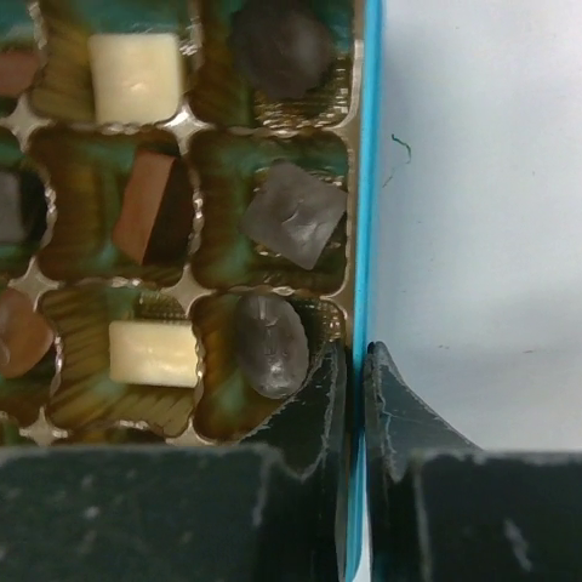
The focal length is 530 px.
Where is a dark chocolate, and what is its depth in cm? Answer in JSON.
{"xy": [152, 229], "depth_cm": 15.3}
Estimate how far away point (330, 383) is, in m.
0.107
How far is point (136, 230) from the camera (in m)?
0.155
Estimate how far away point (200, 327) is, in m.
0.156
